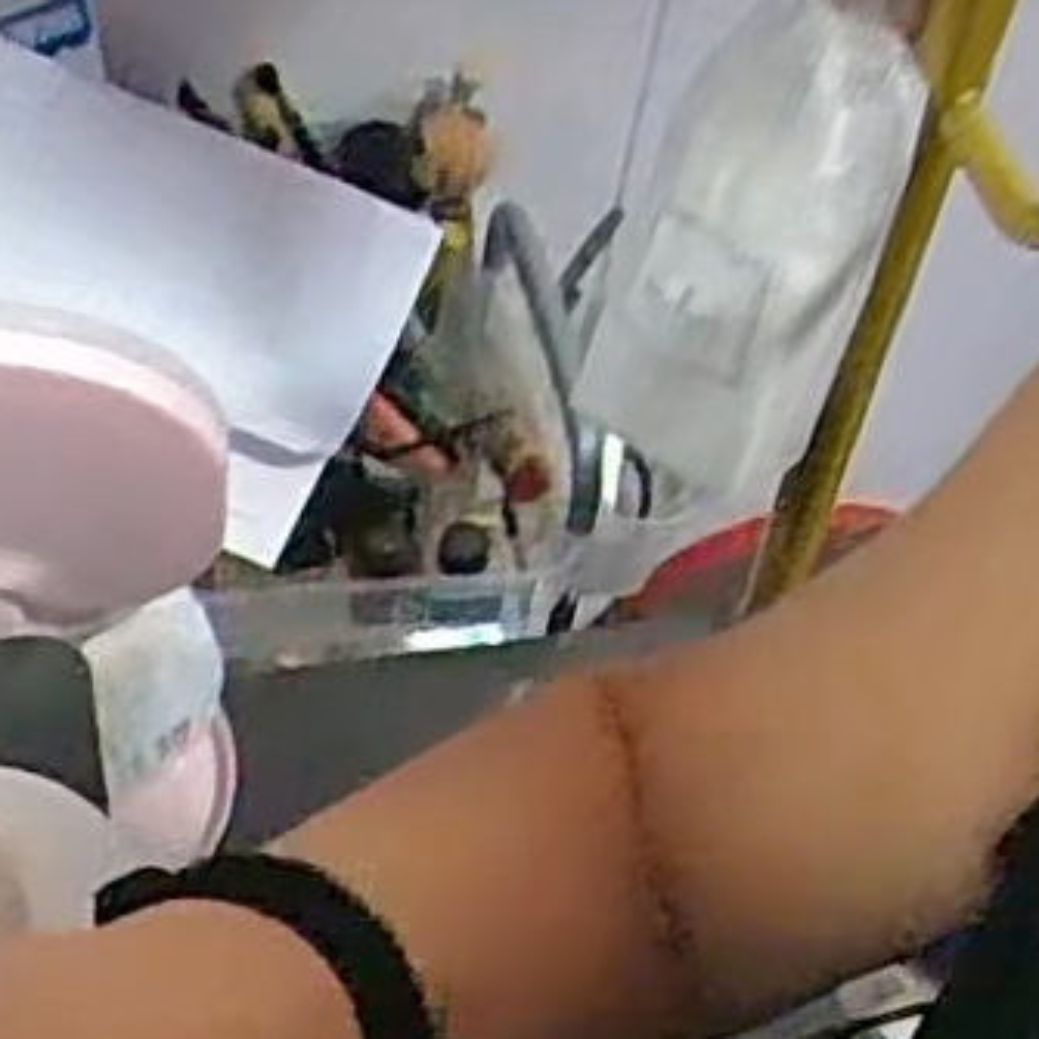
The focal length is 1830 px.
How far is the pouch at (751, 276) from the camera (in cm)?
55.0
